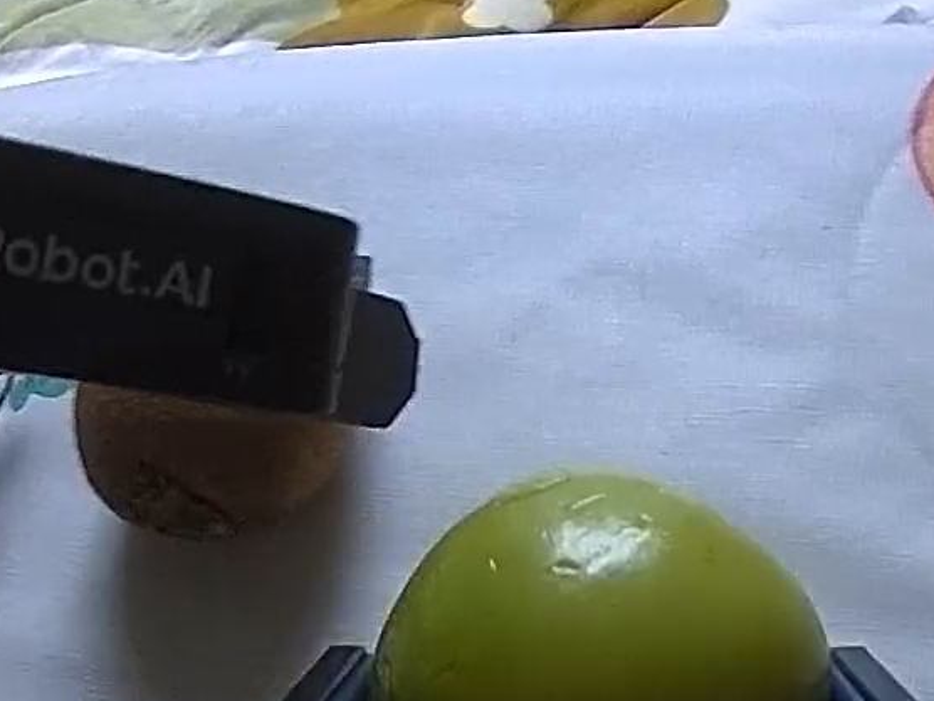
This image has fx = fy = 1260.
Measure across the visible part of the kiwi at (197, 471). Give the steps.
Actual size ≈ 4.2 cm
Edge pixels: (77, 453), (331, 492)
Apparent size = √((331 - 77)² + (492 - 453)²) = 257 px
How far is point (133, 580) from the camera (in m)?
0.20
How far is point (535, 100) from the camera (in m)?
0.27
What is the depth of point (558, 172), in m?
0.25
